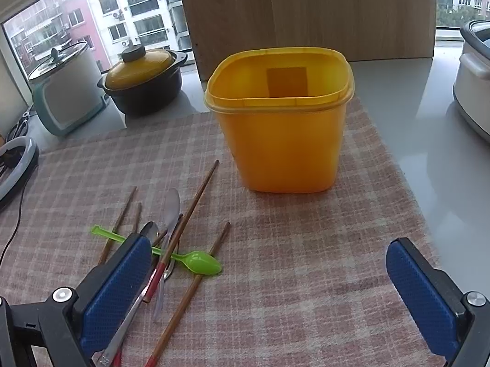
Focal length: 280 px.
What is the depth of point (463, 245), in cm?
25.5
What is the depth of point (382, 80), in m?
0.543
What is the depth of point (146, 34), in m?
0.643
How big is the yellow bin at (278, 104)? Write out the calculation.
Real span ~ 17.8 cm
Edge pixels: (279, 48), (279, 192)
Span in the image = 192 - 48 = 144 px
